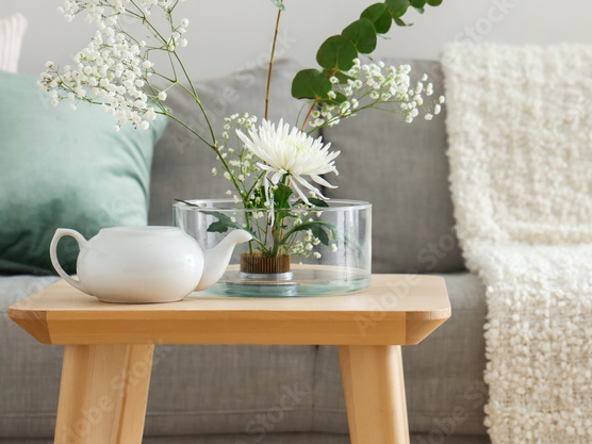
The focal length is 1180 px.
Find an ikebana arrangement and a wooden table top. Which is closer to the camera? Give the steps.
Ikebana arrangement: pixel (248, 138), depth ≈ 132.7 cm
Wooden table top: pixel (244, 315), depth ≈ 117.6 cm
Compare the depths: 117.6 < 132.7
Closer to the camera: wooden table top
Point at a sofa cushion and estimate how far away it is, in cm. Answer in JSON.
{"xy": [25, 169], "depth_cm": 177.6}
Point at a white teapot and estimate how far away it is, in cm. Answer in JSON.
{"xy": [145, 264], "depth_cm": 120.0}
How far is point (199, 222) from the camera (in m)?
1.281
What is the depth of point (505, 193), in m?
1.982
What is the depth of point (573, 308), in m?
1.568
